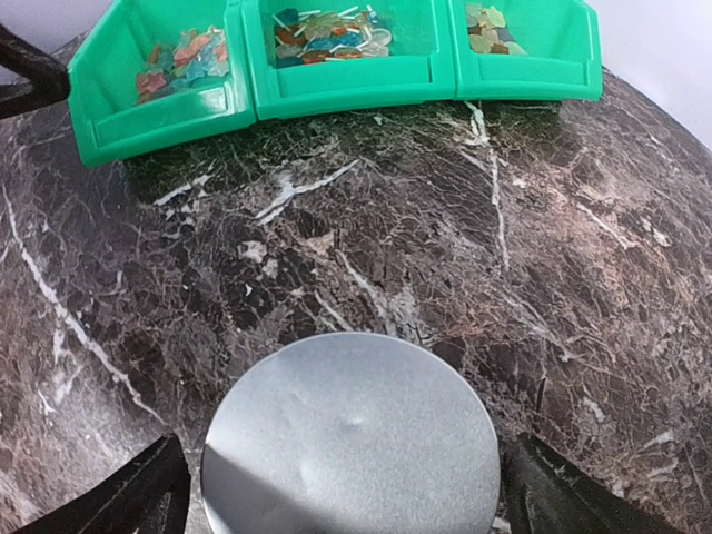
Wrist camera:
> i need the depth for point column 175, row 414
Measure in cm.
15.8 centimetres
> What's the camera's distance to point column 643, row 206, in cm?
20.4 centimetres
> What's the depth to point column 264, row 26, in cm?
18.8 centimetres
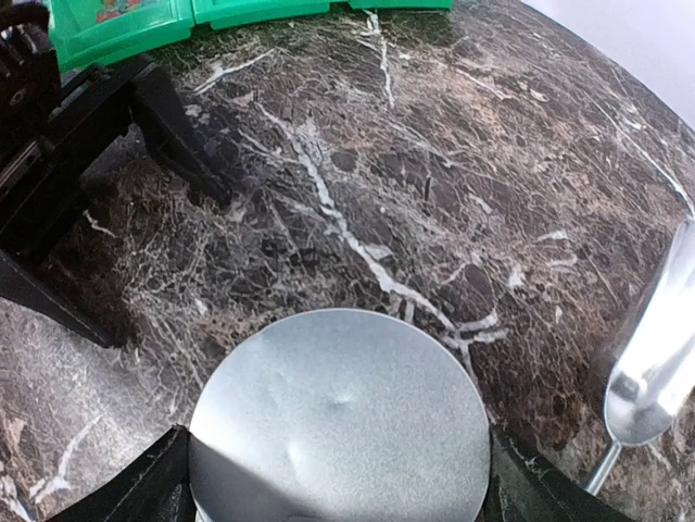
> i need the depth for point column 19, row 260
Measure in cm.
12.8 centimetres
> What's the camera's distance to point column 242, row 284, in cm?
17.5 centimetres
> What's the depth to point column 191, row 263, in cm?
17.9 centimetres
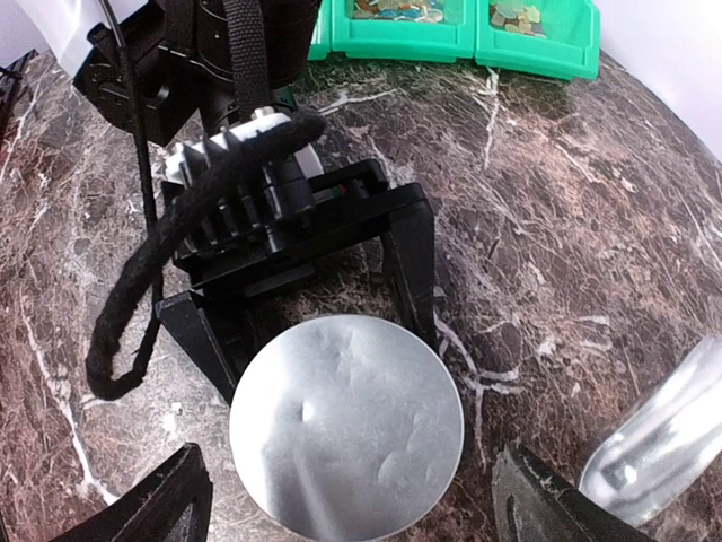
> i need the depth for point column 201, row 298
Measure in cm.
15.6 centimetres
> What's the camera's distance to point column 80, row 390, in cm?
19.8 centimetres
> What's the depth to point column 282, row 26, in cm?
13.2 centimetres
